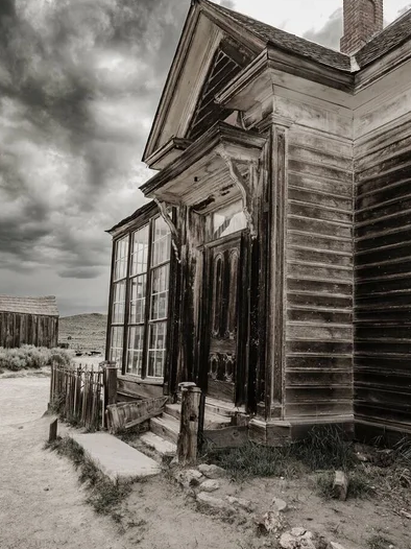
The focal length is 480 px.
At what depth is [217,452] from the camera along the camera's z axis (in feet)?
16.4

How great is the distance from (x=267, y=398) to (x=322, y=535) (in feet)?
6.61

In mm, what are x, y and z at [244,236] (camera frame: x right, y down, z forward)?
(527, -514, 6488)

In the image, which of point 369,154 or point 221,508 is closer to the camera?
point 221,508

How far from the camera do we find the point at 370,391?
5551mm

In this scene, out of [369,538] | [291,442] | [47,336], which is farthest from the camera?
[47,336]

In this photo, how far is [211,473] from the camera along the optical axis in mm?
4507

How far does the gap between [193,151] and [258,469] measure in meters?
3.77

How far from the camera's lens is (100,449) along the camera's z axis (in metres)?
5.76

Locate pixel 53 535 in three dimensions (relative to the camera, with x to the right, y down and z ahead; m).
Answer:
(-1.23, 2.11, 3.97)

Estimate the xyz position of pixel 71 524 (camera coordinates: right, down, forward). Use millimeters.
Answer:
(-1133, 2111, 4156)

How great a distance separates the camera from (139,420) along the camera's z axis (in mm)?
6727

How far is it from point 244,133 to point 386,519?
4.03 meters

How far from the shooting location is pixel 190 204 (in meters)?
7.69

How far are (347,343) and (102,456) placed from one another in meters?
3.10

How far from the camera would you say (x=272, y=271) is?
5.40 meters

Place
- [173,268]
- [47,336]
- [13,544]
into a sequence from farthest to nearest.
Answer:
[47,336] → [173,268] → [13,544]

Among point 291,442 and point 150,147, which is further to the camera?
point 150,147

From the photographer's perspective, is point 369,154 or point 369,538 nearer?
point 369,538

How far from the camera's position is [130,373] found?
33.0 feet

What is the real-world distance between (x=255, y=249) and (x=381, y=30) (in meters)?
6.14

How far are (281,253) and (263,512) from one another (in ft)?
8.98

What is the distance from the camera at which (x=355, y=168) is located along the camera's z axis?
6.08 m
